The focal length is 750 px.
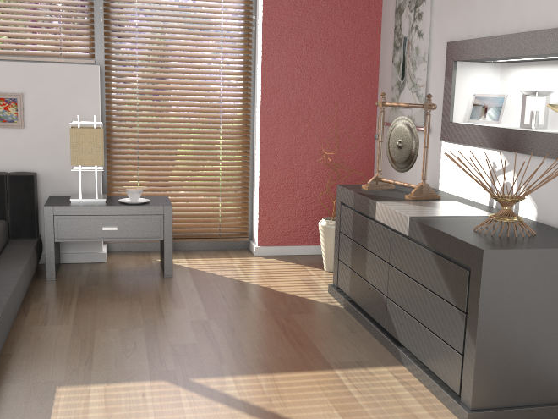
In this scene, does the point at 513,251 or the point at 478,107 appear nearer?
the point at 513,251

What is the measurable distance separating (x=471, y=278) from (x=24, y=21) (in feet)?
11.2

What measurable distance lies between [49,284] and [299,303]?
1.40m

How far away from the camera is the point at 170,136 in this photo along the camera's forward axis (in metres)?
4.99

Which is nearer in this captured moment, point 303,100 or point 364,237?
point 364,237

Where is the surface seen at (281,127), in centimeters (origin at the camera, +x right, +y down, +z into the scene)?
(2, -54, 495)

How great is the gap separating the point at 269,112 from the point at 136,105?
2.85 feet

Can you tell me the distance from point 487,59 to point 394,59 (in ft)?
3.83

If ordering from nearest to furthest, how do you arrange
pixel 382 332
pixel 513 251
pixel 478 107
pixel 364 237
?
pixel 513 251 < pixel 382 332 < pixel 364 237 < pixel 478 107

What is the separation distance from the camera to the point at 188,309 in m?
3.77

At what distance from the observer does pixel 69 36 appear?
4779 millimetres

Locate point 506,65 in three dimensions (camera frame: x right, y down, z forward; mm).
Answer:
(1175, -744, 3867)

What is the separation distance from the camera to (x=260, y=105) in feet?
16.1

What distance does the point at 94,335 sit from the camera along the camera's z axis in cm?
334

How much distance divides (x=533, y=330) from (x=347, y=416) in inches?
27.5

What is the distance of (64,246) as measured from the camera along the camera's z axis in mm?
4687

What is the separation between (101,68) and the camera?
16.0 feet

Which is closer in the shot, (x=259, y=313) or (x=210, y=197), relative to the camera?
(x=259, y=313)

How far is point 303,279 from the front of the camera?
14.5 feet

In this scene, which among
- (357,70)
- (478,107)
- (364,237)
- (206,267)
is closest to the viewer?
(364,237)

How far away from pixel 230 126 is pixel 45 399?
2763 mm

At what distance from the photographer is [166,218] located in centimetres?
434

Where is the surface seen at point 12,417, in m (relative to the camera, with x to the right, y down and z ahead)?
(-0.88, 0.69, 2.49)
